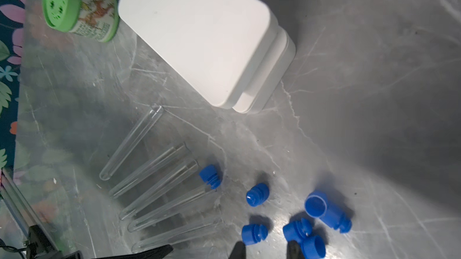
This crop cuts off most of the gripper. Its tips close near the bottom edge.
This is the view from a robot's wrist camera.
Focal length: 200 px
(1) Please identify which of the test tube seen at <144, 124> and the blue stopper seen at <254, 233> is closest to the gripper fingertips.
Solution: The blue stopper.
